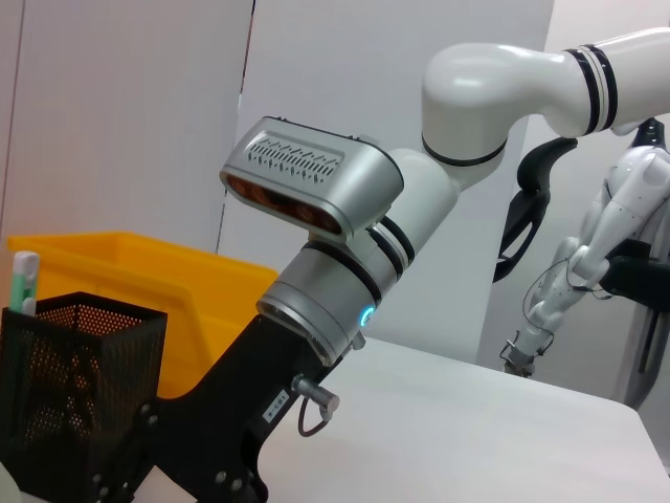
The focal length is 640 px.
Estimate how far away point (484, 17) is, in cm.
81.5
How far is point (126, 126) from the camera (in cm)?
69.1
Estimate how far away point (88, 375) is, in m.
0.36
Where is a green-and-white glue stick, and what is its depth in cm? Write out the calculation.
Position in the image: (22, 278)
Edge pixels: (21, 313), (26, 252)
Span in the image = sqrt((26 - 21)**2 + (313 - 252)**2) = 61 px
Actual span ~ 3.7 cm
Distance from the camera = focal length * actual span / span in the image = 640 * 3.7 / 61 = 38.8 cm
